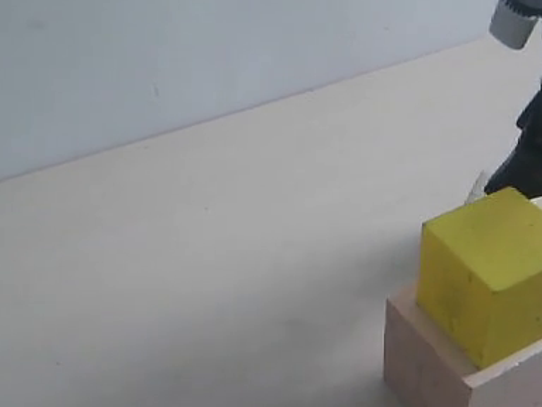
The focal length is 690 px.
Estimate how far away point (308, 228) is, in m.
0.568
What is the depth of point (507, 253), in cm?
33.8
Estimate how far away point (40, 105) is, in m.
0.589
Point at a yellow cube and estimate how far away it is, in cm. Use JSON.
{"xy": [501, 266], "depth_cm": 33.2}
